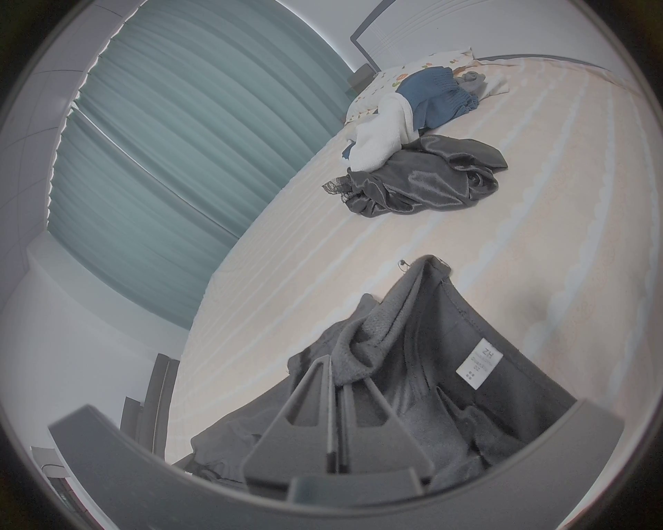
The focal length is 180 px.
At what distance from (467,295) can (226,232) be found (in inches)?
68.46

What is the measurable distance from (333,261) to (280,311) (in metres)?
0.133

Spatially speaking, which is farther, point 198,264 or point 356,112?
point 198,264

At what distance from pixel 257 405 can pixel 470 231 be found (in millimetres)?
339

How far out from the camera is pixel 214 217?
1362 mm

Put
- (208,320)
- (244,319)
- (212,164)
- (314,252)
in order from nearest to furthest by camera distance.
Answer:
1. (314,252)
2. (244,319)
3. (208,320)
4. (212,164)

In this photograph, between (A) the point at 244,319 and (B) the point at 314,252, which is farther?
(A) the point at 244,319

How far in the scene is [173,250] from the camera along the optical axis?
1363 millimetres

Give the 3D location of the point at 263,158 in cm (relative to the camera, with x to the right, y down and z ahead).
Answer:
(-53.2, -84.0, 123.4)

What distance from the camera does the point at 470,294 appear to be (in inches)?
4.95

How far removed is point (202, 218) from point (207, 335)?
119.3 centimetres

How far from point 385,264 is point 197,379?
26.65 inches

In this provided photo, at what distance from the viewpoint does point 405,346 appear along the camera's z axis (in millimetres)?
133

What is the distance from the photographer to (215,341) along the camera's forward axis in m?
0.483

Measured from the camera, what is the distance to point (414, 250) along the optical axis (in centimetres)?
19.0

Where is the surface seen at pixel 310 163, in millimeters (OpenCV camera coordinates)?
(-122, -599, 958)

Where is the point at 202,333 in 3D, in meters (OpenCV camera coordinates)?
(-0.567, 0.297, 0.653)

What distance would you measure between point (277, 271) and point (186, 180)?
4.709ft

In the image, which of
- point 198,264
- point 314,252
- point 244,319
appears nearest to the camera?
point 314,252

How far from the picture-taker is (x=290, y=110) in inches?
42.40

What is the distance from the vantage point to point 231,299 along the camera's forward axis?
56.8 cm

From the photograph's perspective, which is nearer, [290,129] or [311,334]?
[311,334]

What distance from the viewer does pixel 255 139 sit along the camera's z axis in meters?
1.134
